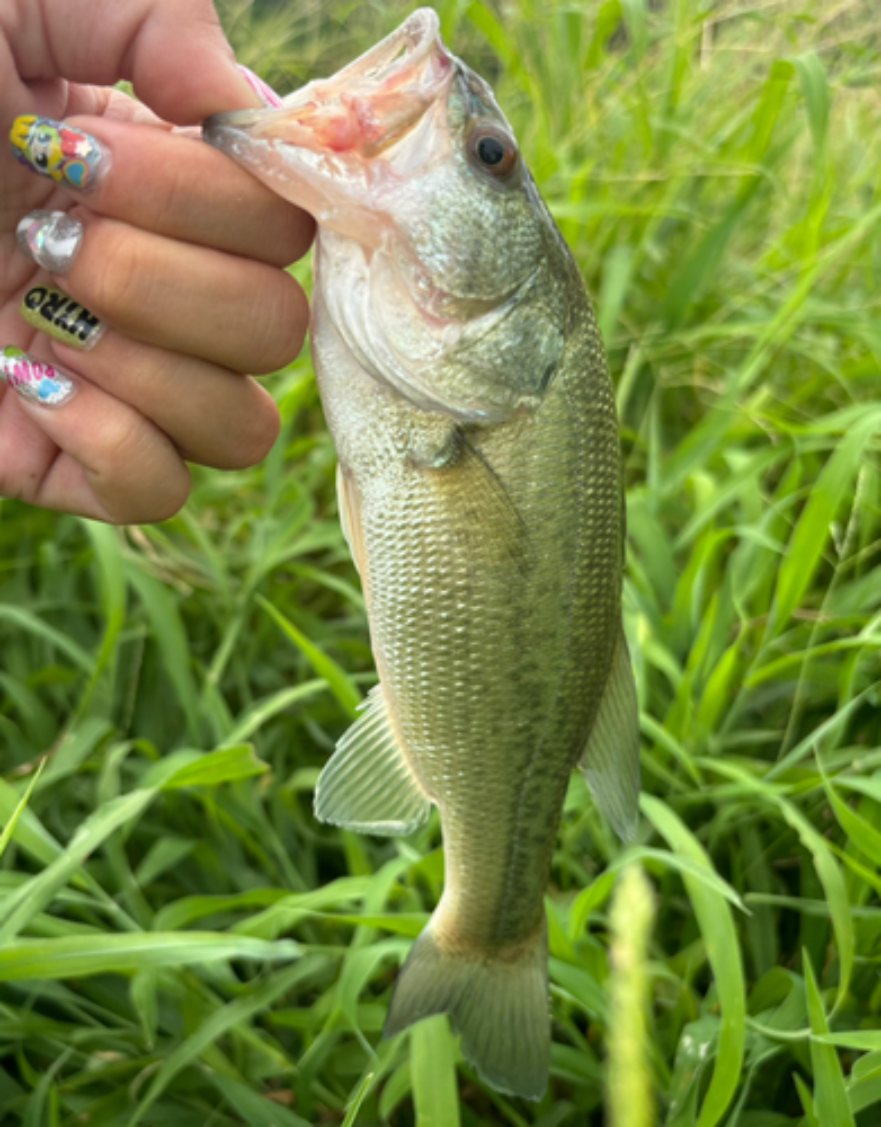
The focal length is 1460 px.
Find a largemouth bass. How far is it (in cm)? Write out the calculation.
Pixel: (458, 515)
Endpoints: (404, 28), (530, 1092)
Span in pixels = √((530 − 404)² + (1092 − 28)²) = 1071 px
Actual span ≈ 17.5 cm
Distance from the camera = focal length × actual span ÷ span in pixels = 1460 × 17.5 ÷ 1071 = 23.9 cm
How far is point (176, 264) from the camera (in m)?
0.231
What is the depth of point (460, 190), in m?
0.235
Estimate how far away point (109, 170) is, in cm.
22.5
